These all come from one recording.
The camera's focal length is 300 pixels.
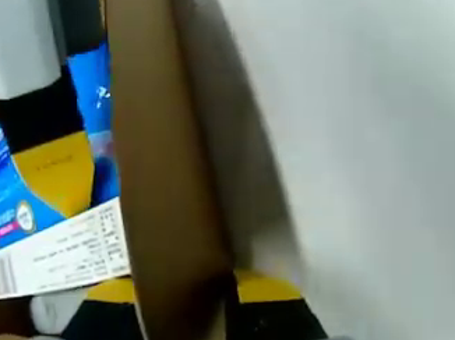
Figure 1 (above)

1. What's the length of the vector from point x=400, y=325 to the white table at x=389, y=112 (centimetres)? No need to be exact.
11 cm
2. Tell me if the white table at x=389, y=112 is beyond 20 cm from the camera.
no
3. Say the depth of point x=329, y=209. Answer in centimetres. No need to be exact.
14 cm
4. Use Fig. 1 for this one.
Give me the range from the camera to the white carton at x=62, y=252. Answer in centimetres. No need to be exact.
11 cm
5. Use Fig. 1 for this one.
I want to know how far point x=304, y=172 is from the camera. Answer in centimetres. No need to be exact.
15 cm
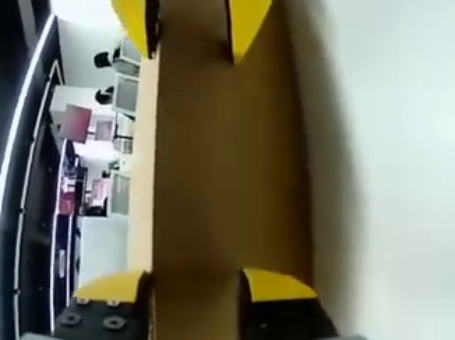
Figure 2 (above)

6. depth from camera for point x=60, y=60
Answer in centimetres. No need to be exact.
441 cm
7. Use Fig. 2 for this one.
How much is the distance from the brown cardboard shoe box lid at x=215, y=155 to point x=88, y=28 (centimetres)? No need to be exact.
519 cm
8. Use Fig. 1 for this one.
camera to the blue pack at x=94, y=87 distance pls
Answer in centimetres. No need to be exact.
13 cm
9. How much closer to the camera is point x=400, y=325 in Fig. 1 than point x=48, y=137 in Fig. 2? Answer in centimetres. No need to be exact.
423 cm
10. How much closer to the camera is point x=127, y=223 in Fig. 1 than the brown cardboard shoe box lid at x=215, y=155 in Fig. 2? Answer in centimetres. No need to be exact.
6 cm
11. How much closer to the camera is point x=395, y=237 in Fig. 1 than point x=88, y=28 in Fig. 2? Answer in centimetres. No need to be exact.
402 cm
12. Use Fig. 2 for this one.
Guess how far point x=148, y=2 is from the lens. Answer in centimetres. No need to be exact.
13 cm
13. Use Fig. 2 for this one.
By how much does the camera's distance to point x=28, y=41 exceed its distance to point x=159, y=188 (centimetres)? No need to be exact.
326 cm
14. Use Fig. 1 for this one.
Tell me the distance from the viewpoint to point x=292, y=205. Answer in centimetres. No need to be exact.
15 cm
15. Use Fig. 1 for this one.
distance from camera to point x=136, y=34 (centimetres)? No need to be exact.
12 cm
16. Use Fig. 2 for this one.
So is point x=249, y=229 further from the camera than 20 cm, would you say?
no
